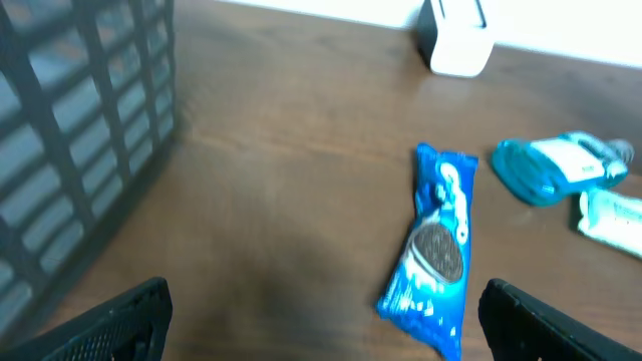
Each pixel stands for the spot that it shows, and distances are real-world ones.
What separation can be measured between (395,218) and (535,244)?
132mm

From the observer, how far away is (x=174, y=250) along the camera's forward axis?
232mm

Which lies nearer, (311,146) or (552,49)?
(311,146)

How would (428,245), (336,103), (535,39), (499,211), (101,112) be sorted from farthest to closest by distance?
(535,39)
(336,103)
(499,211)
(428,245)
(101,112)

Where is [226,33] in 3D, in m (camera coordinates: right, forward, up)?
(-0.135, 0.453, 0.206)

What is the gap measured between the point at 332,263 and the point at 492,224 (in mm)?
161

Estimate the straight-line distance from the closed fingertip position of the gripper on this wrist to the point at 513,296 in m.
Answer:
0.051

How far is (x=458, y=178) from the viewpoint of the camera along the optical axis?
0.293 meters

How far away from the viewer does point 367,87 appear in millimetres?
422

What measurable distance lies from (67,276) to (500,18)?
2.262 ft

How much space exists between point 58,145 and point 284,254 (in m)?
0.153

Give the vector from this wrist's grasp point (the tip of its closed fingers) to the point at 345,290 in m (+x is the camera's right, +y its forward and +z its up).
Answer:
(0.017, 0.139, -0.045)

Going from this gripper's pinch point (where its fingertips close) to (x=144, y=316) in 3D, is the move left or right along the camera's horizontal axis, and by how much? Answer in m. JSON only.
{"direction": "left", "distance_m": 0.047}

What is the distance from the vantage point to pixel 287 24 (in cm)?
50.5

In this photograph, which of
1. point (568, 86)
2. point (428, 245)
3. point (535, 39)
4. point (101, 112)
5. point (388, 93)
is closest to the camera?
point (101, 112)

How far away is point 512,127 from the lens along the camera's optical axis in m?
0.418

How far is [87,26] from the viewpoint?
134 mm

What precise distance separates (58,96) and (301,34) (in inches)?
16.24

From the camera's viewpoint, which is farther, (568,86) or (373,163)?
(568,86)

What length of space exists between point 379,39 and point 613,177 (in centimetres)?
36.3

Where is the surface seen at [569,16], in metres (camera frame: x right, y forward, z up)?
(0.435, 0.569, 0.291)

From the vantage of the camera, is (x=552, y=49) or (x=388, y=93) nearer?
(x=388, y=93)

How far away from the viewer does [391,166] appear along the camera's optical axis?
0.330 meters

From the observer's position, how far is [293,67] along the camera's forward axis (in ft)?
1.387

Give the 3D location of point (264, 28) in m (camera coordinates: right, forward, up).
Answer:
(-0.087, 0.482, 0.227)

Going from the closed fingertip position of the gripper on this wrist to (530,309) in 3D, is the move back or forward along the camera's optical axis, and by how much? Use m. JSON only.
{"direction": "back", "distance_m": 0.021}

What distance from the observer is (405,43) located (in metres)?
0.531
